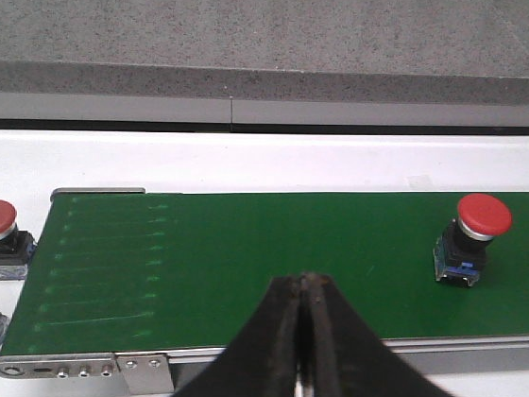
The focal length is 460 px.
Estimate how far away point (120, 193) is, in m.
0.413
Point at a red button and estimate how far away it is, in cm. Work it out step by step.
Position in the image: (482, 212)
Edges: (458, 214), (510, 214)
Span in the image = 510 - 458 = 52 px
True span ≈ 3.8 cm
Depth = focal length × true span / span in the image = 460 × 3.8 / 52 = 33.6 cm
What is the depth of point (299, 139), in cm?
58.8
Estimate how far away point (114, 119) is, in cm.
56.1
